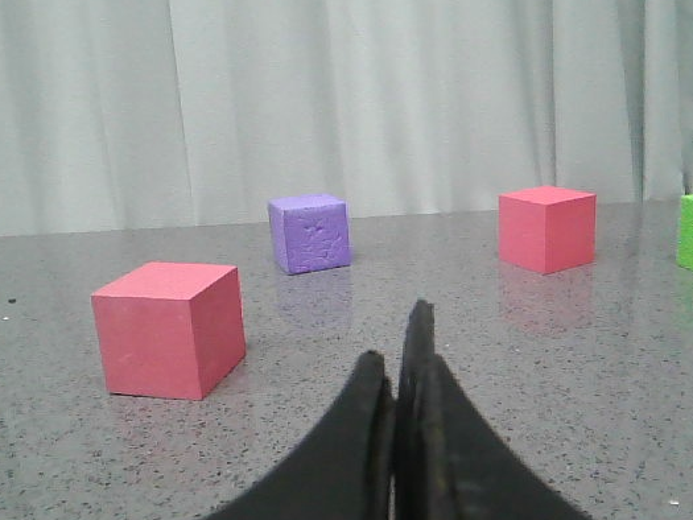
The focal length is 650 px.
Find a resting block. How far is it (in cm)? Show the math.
Pixel: (166, 317)
Opposite edges: (98, 331), (243, 331)
Span in pixels = 243 - 98 = 145 px
True span ≈ 8.3 cm
Depth = focal length · true span / span in pixels = 650 · 8.3 / 145 = 37.2 cm
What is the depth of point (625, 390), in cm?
35.6
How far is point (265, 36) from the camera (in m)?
0.738
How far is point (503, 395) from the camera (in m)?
0.355
